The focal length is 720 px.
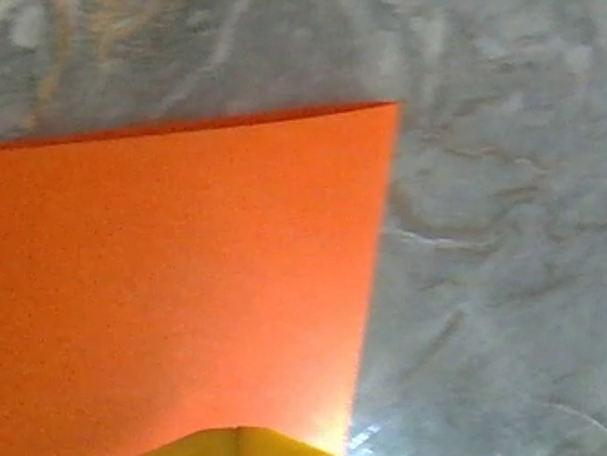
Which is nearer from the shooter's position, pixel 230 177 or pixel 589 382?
pixel 230 177

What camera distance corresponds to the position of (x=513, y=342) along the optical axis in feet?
0.655

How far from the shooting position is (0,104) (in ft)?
0.242

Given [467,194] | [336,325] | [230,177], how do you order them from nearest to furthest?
[230,177]
[336,325]
[467,194]

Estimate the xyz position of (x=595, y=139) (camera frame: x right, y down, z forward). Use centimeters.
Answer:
(7.5, -2.3, 19.4)

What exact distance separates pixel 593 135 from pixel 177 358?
5.29 inches

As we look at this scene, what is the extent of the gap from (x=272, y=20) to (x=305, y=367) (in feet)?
0.204

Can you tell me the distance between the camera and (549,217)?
0.621 feet

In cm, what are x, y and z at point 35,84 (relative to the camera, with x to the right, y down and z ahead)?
(-3.0, -1.6, 7.6)

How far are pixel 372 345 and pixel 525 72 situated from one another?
66mm

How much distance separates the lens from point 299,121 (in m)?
0.108

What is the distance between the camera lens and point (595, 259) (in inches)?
8.84

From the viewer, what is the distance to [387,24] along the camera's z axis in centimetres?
11.7

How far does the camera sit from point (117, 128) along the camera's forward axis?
0.281 feet

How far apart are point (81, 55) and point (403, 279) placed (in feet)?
0.287

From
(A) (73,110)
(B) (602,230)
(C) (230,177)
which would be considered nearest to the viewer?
(A) (73,110)

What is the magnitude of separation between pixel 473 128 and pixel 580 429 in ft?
0.560

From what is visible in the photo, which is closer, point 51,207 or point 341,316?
point 51,207

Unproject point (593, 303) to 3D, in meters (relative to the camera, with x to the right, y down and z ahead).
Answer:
(0.090, 0.024, 0.236)

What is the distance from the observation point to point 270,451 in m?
0.084

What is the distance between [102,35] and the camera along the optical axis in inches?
3.15

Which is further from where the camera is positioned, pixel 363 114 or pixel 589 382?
pixel 589 382

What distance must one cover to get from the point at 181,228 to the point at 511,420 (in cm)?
15.5
